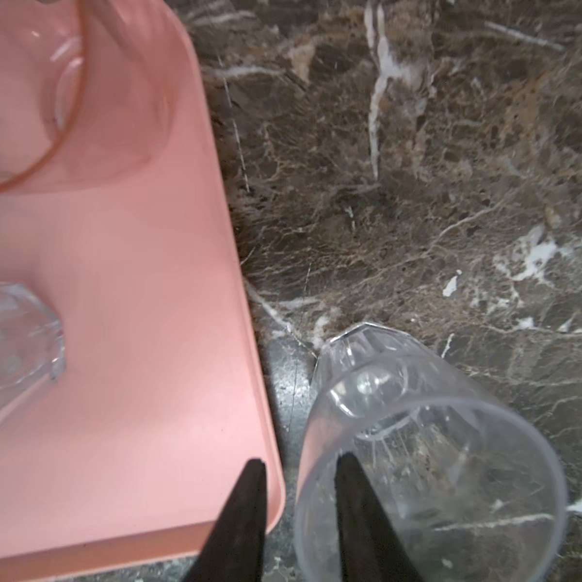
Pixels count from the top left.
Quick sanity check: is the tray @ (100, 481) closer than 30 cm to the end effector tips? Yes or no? Yes.
